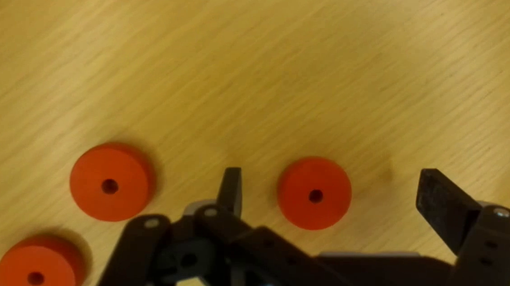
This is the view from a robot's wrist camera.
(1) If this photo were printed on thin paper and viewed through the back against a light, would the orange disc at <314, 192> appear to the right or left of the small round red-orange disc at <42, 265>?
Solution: Left.
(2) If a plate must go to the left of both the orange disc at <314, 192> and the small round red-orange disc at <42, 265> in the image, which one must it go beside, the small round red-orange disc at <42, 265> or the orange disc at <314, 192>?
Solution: The small round red-orange disc.
